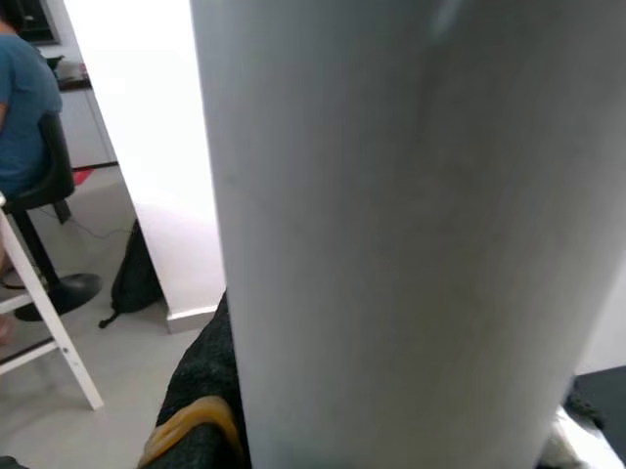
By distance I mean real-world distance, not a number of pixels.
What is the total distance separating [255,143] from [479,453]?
0.190ft

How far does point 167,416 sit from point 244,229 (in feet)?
0.113

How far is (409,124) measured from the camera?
0.132 feet

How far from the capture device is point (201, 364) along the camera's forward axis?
0.217 ft

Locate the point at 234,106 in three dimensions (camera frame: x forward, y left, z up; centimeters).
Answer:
(4.8, 1.0, 1.5)

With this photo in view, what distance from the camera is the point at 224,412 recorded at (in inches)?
2.57

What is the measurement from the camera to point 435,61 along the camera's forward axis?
0.039m

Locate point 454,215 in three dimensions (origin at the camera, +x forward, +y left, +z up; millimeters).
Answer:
(42, -15, 2)

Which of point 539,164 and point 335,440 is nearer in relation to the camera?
point 539,164

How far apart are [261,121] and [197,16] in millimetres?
17

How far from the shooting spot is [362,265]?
48 millimetres

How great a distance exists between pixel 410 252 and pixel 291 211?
0.048ft

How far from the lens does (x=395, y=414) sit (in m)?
0.057

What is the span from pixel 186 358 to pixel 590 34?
0.070 metres

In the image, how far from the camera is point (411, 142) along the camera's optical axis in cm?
4.1

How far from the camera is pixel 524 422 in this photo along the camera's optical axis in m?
0.060

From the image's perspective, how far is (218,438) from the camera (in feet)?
0.206

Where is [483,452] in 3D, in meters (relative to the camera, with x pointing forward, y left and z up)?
(0.061, -0.027, -0.035)

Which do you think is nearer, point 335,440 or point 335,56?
point 335,56

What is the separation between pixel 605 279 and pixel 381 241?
0.034 metres
